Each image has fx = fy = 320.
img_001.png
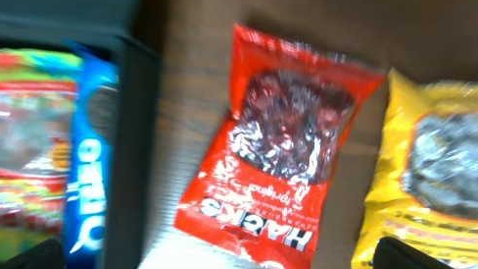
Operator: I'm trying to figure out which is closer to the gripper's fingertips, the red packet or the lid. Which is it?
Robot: The red packet.
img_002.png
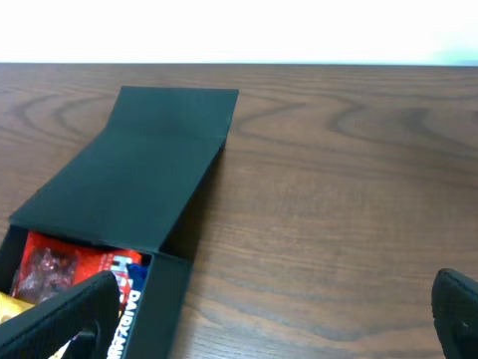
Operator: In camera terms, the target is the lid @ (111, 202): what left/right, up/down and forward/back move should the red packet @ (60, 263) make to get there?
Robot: Right 5.4 centimetres, up 6.8 centimetres and forward 0.8 centimetres.
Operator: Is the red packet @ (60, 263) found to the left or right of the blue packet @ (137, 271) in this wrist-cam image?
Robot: Left.
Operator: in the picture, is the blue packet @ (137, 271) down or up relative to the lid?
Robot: Down.
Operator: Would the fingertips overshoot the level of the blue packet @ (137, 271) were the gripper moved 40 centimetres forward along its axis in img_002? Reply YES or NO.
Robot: YES.
